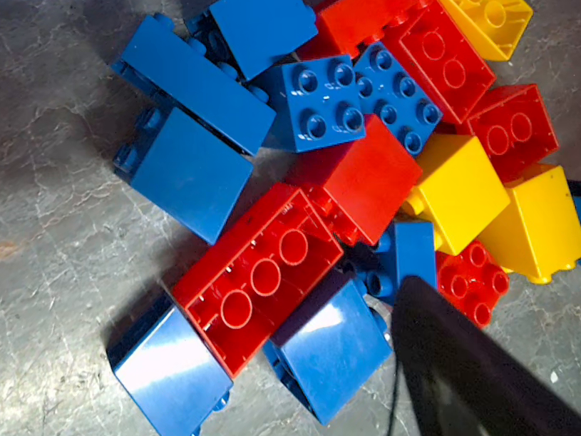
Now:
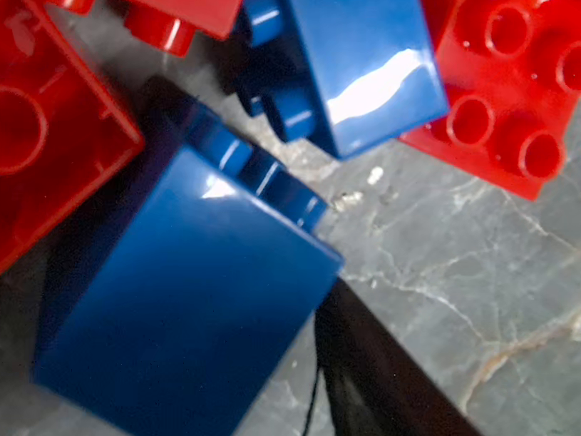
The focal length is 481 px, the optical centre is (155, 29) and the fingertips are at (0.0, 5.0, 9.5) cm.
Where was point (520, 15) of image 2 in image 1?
[464, 282]
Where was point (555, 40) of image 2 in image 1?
[475, 299]
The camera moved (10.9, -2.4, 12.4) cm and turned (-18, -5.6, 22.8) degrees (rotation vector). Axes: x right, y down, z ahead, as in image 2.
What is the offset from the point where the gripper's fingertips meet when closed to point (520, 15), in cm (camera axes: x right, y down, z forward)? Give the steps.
In image 1: (464, 282)
Lens distortion: small, but non-square pixels can throw off triangulation
Estimated depth ≈ 8.3 cm
Right of the camera = (x − centre x) × depth / focal length = (520 − 155) × 8.3 / 481 = 6.3 cm
Down from the camera = (y − centre y) × depth / focal length = (15 − 29) × 8.3 / 481 = -0.2 cm
From the fingertips = (right, down, depth) − fingertips = (6.3, -0.2, 8.3) − (0.0, 5.0, 9.5) = (6.3, -5.2, -1.2) cm
Between the fingers? no
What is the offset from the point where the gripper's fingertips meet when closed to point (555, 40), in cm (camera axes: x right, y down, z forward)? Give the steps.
In image 1: (475, 299)
Lens distortion: small, but non-square pixels can throw off triangulation
Estimated depth ≈ 8.7 cm
Right of the camera = (x − centre x) × depth / focal length = (555 − 155) × 8.7 / 481 = 7.2 cm
Down from the camera = (y − centre y) × depth / focal length = (40 − 29) × 8.7 / 481 = 0.2 cm
From the fingertips = (right, down, depth) − fingertips = (7.2, 0.2, 8.7) − (0.0, 5.0, 9.5) = (7.2, -4.8, -0.8) cm
Between the fingers? no
